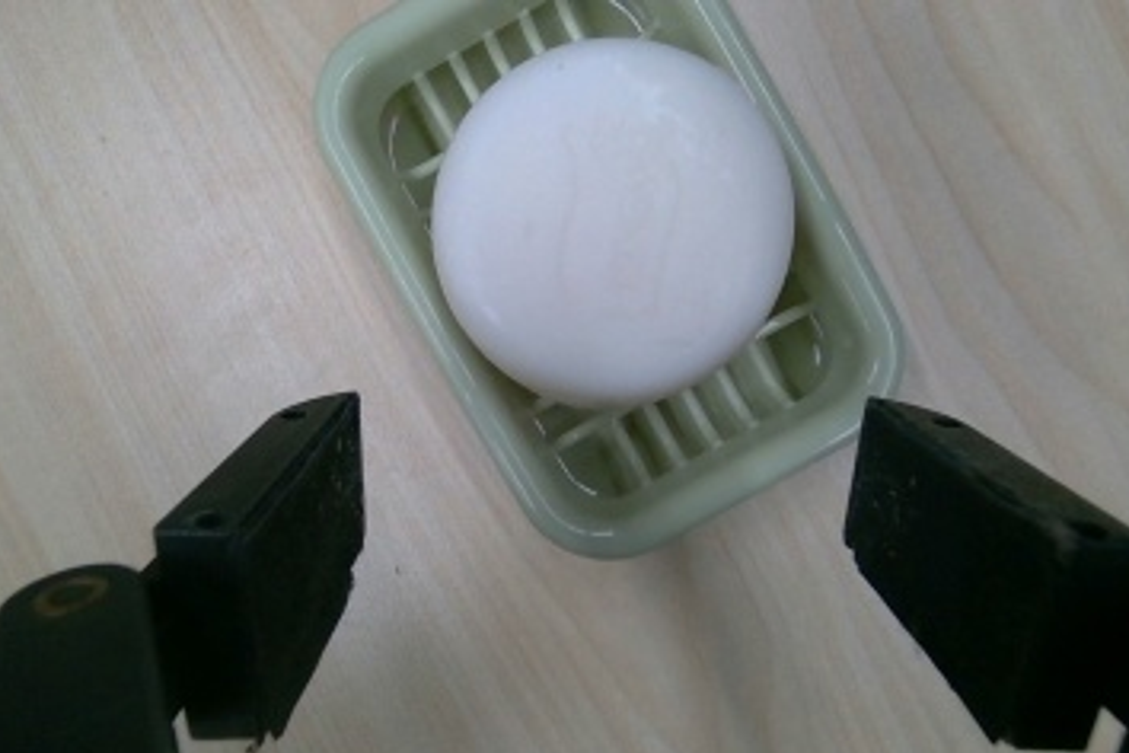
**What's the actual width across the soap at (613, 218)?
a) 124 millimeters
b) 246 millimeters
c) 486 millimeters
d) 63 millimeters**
d

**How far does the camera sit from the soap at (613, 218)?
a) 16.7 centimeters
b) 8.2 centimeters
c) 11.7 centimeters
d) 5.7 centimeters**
c

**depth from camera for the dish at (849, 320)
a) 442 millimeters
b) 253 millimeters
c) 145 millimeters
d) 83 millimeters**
c

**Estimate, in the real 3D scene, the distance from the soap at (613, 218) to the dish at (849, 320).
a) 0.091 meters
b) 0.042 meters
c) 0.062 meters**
c

